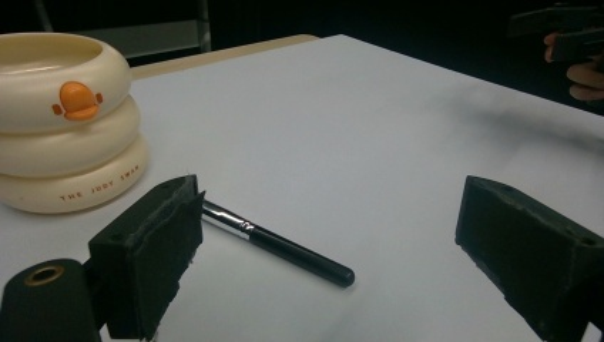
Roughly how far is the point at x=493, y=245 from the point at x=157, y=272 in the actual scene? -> Estimated: 8.3 centimetres.
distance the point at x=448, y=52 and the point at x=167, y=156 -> Roughly 65.6 centimetres in a straight line.
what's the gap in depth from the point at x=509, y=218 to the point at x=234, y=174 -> It's 19.1 centimetres farther away.
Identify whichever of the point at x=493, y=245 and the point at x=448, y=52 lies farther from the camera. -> That would be the point at x=448, y=52.
